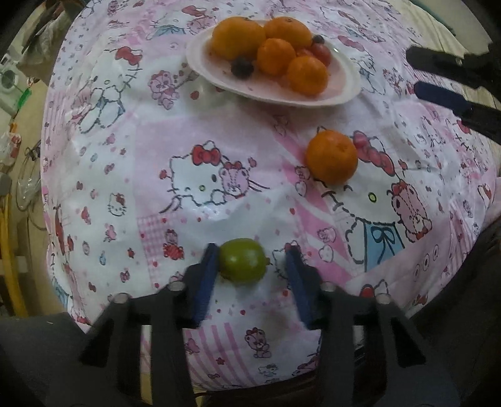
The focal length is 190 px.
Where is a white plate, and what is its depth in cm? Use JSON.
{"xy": [343, 86], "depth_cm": 16.6}
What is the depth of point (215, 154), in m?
0.147
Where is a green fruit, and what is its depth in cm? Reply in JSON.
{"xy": [242, 259], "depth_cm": 10.7}
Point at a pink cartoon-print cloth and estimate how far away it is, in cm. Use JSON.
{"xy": [159, 164], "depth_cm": 13.5}
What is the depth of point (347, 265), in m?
0.126
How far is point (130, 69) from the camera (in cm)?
14.6
